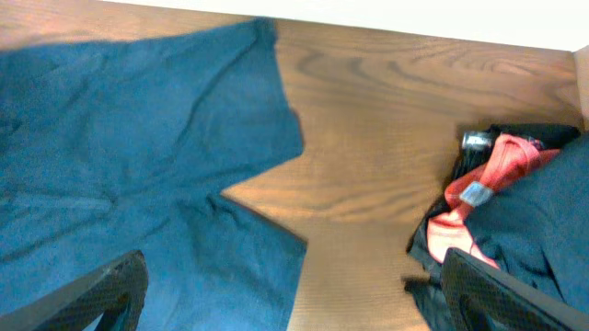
Operator: What's the z-distance of the point at (x=510, y=291) from the camera (centimetres)? Reply in plain English.
Robot: That's 6.7 centimeters.
Operator: What's the z-distance of the point at (x=345, y=201) from the camera (centimetres)? Reply in plain English.
Robot: That's 48.5 centimeters.
Operator: What's the z-distance of the point at (x=267, y=255) from the camera (centimetres)? Reply in plain English.
Robot: That's 45.4 centimeters.
Operator: What's the z-distance of the point at (x=81, y=234) from the camera (centimetres)? Reply in plain English.
Robot: That's 42.5 centimeters.
Operator: What's the z-distance of the point at (x=151, y=23) from the camera (centimetres)? Reply in plain English.
Robot: That's 49.9 centimeters.
Operator: What's the z-distance of the point at (x=382, y=74) from the camera (centimetres)? Reply in plain English.
Robot: That's 53.6 centimeters.
Operator: Are the camera and the point at (x=489, y=74) separated by more than 92 centimeters? True or false?
Robot: false
Operator: The point at (x=267, y=255) to the point at (x=510, y=291), how far (centimetres)? Reply in plain English.
Robot: Best guess: 41.2 centimeters.
